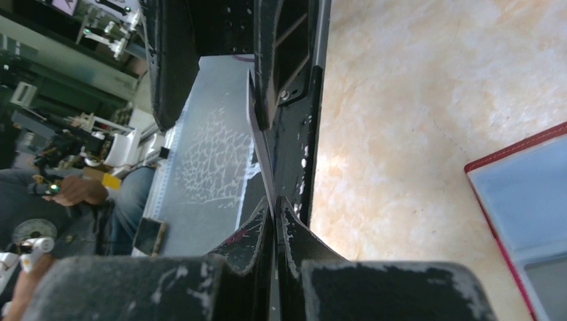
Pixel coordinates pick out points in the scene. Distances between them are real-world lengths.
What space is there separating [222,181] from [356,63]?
0.933 ft

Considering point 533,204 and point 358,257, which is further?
point 358,257

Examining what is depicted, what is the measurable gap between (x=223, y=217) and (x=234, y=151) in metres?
0.114

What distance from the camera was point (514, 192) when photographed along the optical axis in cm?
18.4

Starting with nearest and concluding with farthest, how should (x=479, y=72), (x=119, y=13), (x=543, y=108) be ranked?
(x=543, y=108), (x=479, y=72), (x=119, y=13)

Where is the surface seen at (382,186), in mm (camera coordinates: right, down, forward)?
(93, 23, 272)

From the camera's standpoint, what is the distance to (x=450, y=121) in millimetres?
243

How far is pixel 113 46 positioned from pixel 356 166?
134.09 inches

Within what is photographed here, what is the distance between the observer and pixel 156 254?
59.4 cm

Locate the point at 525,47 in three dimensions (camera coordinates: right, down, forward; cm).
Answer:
(18.4, -8.8, 21.7)

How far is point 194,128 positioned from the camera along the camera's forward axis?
26.65 inches

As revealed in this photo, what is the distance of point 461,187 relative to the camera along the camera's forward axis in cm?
22.1

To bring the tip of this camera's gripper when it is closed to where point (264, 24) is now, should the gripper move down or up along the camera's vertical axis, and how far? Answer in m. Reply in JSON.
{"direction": "up", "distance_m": 0.077}

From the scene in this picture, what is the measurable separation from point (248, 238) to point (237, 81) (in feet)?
1.762

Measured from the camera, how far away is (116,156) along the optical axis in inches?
36.77

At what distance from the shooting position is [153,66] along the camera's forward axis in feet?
0.378

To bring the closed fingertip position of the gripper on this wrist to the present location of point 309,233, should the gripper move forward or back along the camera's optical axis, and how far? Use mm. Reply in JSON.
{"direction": "back", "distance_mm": 51}

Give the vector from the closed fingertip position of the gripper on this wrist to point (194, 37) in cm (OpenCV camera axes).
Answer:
(-4.8, -9.3, 1.9)

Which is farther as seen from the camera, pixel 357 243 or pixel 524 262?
pixel 357 243

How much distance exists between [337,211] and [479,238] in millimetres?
130

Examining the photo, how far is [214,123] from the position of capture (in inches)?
23.69

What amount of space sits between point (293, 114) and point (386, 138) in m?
0.160

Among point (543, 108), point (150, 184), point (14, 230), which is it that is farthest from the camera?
point (14, 230)

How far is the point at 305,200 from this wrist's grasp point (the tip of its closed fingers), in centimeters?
19.8

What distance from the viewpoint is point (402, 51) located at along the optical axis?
0.305 m

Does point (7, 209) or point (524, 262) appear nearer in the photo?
point (524, 262)

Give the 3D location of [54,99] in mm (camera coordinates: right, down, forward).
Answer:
(-3847, -1049, 4791)
